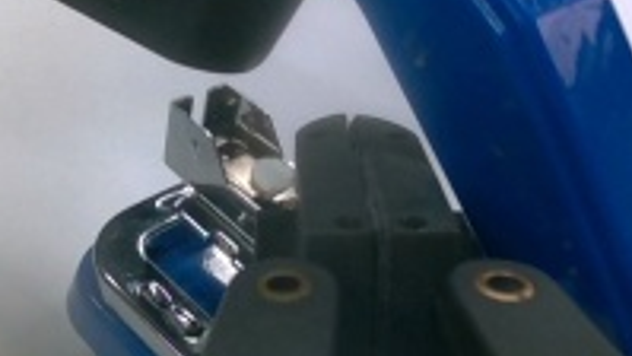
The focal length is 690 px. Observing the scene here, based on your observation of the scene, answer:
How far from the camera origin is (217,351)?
0.061m

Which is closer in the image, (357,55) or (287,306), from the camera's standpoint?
(287,306)

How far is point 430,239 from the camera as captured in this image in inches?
2.99

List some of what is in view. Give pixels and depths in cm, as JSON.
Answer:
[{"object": "chrome magazine", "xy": [163, 265], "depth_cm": 12.6}]

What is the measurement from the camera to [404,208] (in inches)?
3.17

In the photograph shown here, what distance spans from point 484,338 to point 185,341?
0.058 m

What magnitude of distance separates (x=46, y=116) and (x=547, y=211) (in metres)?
0.157

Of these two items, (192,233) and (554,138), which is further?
(192,233)

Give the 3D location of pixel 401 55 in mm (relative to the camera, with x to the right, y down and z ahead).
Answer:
(10, -14, 78)

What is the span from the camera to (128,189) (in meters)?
0.173

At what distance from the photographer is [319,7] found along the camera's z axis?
232 mm

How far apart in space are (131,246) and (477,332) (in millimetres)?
90

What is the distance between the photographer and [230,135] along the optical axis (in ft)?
0.371

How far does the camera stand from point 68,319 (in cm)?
14.7

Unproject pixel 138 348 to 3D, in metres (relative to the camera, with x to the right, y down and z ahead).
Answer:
(-0.028, 0.027, 0.110)

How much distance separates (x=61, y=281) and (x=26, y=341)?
0.016 meters

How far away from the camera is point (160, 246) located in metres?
0.130

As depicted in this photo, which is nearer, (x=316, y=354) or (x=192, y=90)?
(x=316, y=354)
